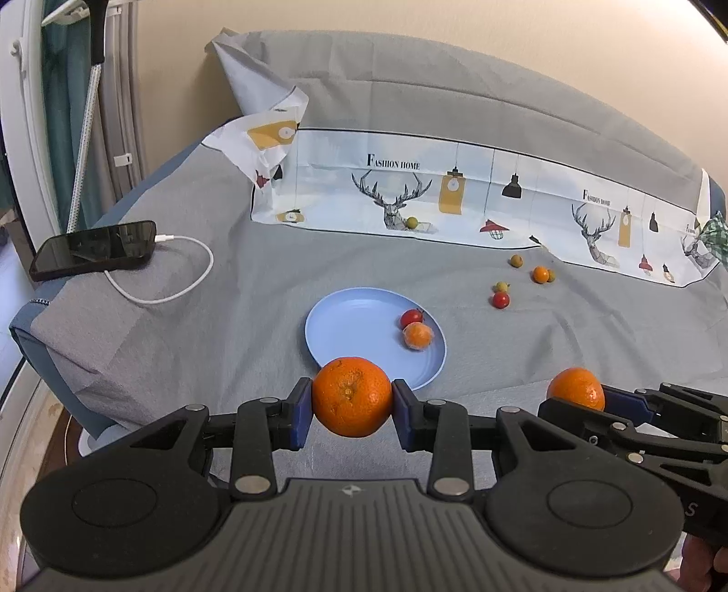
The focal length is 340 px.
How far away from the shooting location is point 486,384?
0.438 m

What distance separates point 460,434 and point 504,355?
17.80 inches

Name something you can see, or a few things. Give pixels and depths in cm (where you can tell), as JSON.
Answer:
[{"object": "white cable", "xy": [184, 291]}, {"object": "blue plate", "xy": [351, 325], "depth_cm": 48.9}, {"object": "phone", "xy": [93, 250], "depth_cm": 28.2}, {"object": "small orange fruit", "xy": [419, 336], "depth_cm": 45.7}, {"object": "small green fruit", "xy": [412, 222], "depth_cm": 73.7}, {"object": "printed deer cloth", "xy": [455, 200], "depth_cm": 78.8}]

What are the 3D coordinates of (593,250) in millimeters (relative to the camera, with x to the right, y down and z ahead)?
(684, -156, 790)

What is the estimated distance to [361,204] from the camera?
2.523ft

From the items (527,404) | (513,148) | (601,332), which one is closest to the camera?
(527,404)

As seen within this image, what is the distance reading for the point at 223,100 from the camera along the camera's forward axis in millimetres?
784

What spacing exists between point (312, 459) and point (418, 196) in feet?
2.135

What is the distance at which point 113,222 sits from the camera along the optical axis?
33.8 cm

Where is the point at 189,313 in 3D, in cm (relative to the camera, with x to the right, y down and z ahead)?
(-19.0, 1.0, 35.7)

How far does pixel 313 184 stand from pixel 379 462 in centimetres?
62.9

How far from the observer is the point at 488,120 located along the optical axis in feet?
2.226

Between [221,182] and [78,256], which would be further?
[221,182]

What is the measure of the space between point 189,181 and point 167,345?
0.278 meters

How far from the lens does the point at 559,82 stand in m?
0.623

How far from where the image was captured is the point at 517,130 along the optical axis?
0.686m

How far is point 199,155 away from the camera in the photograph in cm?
50.3

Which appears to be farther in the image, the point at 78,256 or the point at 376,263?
the point at 376,263
